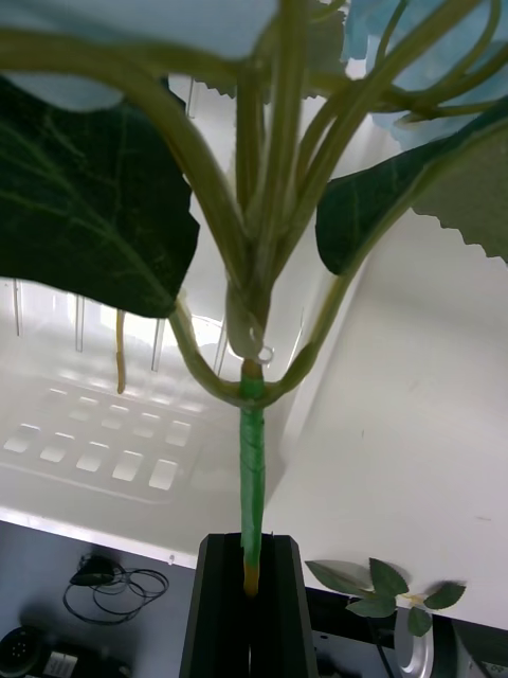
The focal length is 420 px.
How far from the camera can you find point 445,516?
37.7 centimetres

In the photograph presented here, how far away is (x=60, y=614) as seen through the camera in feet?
6.850

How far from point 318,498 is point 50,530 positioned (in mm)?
230

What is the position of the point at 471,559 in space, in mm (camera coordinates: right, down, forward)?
(214, 215, 400)

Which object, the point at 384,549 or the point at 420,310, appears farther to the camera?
the point at 384,549

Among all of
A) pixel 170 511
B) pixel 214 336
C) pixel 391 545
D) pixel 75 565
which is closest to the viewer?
pixel 170 511

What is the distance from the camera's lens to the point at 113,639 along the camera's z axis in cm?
212.3

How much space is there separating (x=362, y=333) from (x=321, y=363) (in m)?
0.039

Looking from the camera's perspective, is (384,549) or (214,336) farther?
(384,549)

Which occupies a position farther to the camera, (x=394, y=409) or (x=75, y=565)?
(x=75, y=565)

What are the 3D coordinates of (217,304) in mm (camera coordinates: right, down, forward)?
(-24, -25, 295)

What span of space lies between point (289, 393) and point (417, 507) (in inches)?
6.77

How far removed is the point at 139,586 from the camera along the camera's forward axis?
1880mm

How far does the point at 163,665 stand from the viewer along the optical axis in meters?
2.173

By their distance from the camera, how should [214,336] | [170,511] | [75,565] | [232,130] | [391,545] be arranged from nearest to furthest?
1. [232,130]
2. [170,511]
3. [214,336]
4. [391,545]
5. [75,565]

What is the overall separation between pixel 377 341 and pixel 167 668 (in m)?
2.621

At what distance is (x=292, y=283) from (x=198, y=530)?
6.80 inches

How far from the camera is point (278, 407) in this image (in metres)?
0.336

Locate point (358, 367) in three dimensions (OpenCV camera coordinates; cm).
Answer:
(8.1, 2.1, 31.5)

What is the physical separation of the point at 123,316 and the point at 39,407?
9.8 cm

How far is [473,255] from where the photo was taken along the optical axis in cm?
26.7

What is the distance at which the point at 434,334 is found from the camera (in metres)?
0.295

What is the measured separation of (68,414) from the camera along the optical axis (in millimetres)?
317
